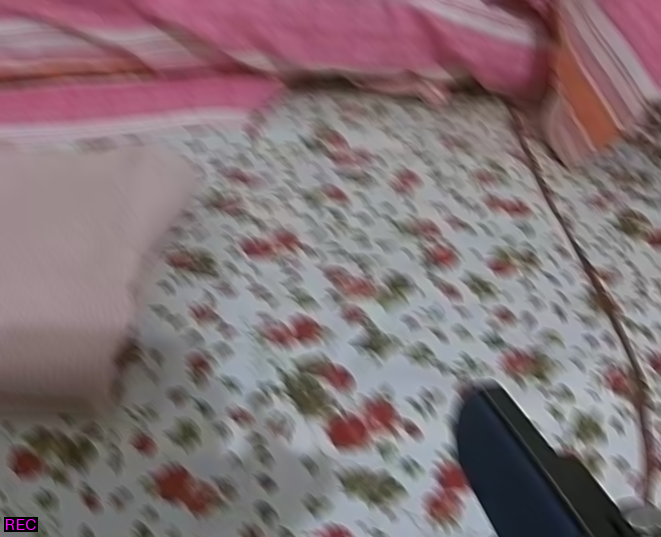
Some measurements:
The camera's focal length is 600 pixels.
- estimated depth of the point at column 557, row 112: 57.0 centimetres
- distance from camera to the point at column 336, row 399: 32.3 centimetres
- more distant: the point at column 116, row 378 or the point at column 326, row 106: The point at column 326, row 106
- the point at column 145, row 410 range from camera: 30.3 centimetres
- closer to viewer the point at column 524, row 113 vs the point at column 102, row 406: The point at column 102, row 406
